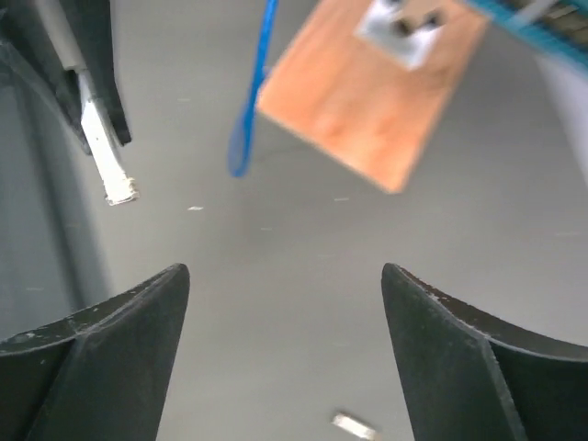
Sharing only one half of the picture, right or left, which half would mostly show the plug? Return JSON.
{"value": "left"}
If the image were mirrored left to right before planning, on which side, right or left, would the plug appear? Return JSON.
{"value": "right"}
